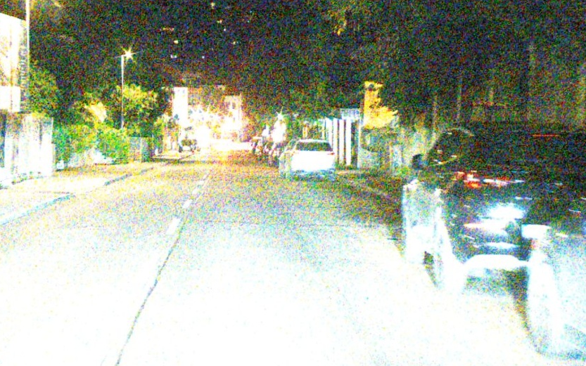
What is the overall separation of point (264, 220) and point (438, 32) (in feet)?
35.4

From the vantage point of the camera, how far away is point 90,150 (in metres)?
58.4

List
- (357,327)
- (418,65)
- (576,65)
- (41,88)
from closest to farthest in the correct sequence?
(357,327)
(576,65)
(418,65)
(41,88)

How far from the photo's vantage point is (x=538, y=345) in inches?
325

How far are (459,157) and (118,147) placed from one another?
179 feet

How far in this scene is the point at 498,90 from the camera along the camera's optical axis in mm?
27827

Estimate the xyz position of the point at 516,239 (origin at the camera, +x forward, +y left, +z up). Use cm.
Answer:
(1025, -199, -48)

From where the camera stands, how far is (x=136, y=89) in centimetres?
7227

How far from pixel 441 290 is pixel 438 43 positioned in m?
18.5

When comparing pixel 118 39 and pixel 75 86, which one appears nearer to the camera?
pixel 75 86

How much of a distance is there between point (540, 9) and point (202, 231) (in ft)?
23.1

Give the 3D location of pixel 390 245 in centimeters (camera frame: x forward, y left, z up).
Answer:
(1568, -133, -81)

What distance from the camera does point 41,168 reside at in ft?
126

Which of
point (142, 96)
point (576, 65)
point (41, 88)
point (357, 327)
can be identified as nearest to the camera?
point (357, 327)

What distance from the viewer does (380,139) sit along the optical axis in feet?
165

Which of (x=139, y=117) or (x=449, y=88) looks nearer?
(x=449, y=88)

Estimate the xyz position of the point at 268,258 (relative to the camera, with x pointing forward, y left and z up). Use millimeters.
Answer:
(13842, 302, -874)

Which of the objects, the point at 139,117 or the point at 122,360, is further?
the point at 139,117

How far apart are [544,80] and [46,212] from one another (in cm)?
1063

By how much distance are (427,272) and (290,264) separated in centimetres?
163

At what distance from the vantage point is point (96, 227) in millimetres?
18685

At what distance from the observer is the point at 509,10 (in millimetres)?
20074

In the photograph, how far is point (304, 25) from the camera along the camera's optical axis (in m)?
71.2
